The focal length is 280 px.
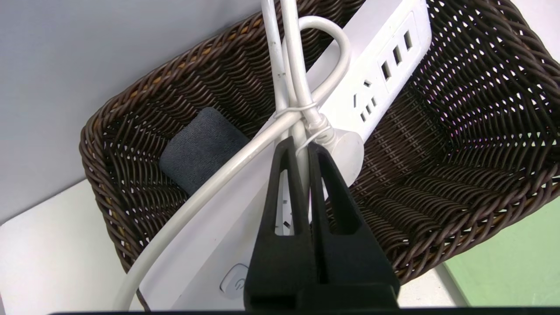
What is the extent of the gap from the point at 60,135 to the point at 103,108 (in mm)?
58

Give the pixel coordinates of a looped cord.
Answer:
[291,65]

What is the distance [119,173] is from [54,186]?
6.43 inches

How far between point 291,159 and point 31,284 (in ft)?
1.148

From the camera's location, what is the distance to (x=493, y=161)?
20.6 cm

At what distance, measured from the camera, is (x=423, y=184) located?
0.235 meters

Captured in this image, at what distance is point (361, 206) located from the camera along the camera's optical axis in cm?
25.7

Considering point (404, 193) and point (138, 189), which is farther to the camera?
point (404, 193)

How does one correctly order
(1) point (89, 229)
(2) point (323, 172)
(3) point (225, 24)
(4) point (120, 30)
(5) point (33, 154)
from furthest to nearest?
(1) point (89, 229), (5) point (33, 154), (3) point (225, 24), (4) point (120, 30), (2) point (323, 172)

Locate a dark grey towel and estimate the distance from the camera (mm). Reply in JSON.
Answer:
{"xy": [203, 146], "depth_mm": 220}

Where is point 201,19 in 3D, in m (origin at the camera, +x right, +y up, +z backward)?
(-0.053, 0.095, -0.190)

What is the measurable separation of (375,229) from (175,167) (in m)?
0.160

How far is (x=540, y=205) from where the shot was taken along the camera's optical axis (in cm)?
16.3

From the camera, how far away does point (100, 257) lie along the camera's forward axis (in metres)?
0.301

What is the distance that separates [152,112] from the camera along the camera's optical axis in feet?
0.723

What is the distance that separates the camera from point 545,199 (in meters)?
0.163

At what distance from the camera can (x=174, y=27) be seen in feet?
0.609

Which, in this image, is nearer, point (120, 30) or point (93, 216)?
point (120, 30)

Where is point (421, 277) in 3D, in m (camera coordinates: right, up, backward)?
(0.129, -0.107, -0.254)
